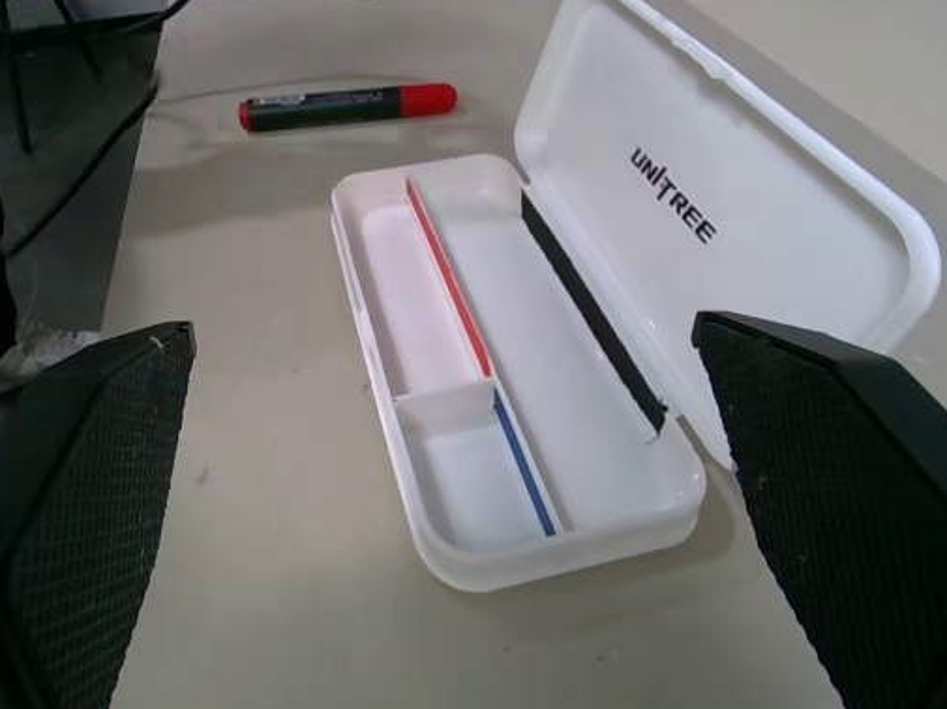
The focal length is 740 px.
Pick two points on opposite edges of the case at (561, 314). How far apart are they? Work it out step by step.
Actual size ≈ 14.5 cm
Edge pixels: (394, 469), (783, 111)
Size in pixels = sqrt((783 - 394)^2 + (469 - 111)^2) = 529 px
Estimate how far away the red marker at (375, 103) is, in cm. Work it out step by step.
Actual size ≈ 12.1 cm
Edge pixels: (239, 117), (457, 96)
Size in pixels = sqrt((457 - 239)^2 + (117 - 96)^2) = 219 px
Distance = focal length * actual size / size in pixels = 740 * 12.1 / 219 = 40.9 cm
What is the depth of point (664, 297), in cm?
24.4
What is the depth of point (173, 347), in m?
0.096
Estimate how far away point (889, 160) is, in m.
0.348
